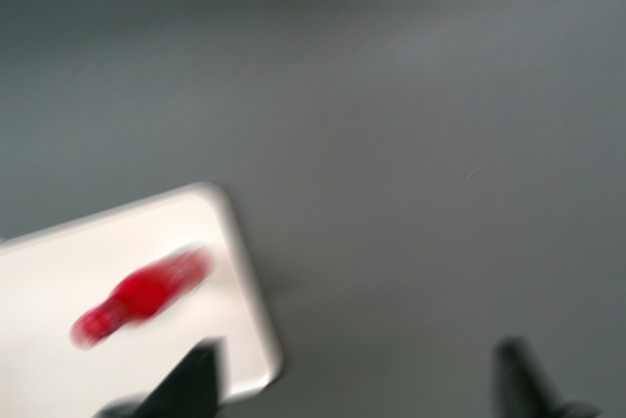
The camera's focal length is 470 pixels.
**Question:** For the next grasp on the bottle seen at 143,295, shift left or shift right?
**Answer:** left

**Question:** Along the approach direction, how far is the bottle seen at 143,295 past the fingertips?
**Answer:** approx. 287mm

